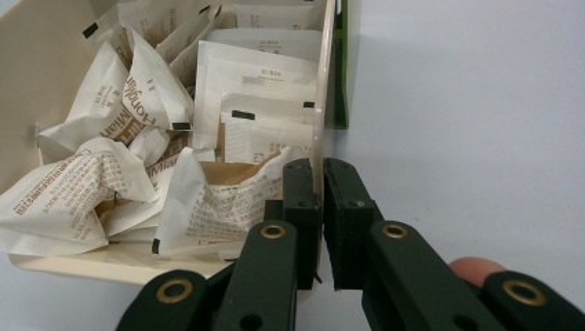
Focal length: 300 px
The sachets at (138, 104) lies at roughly 5.2 inches from the camera.
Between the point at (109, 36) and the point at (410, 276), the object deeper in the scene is the point at (109, 36).
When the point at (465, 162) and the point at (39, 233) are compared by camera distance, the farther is the point at (465, 162).
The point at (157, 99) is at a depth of 4.9 inches.
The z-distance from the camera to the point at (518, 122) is 7.7 inches.
